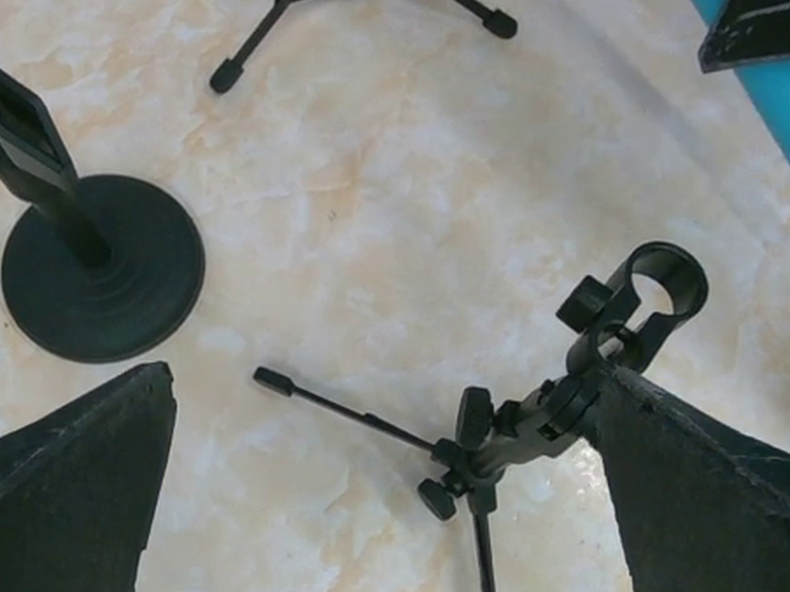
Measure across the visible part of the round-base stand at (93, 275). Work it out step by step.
Physical span ≈ 10.8 cm
Edge pixels: (14, 321), (192, 220)
Span in pixels = √((192 - 14)² + (321 - 220)²) = 205 px
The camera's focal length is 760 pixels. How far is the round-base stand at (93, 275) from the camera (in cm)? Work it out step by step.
Distance from the camera = focal length × physical span / span in pixels = 760 × 10.8 / 205 = 40.0 cm
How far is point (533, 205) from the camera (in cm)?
46.0
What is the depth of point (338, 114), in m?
0.473
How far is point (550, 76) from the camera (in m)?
0.492
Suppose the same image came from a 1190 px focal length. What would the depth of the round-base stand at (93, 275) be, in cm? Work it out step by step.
Distance from the camera = focal length × physical span / span in pixels = 1190 × 10.8 / 205 = 62.7 cm
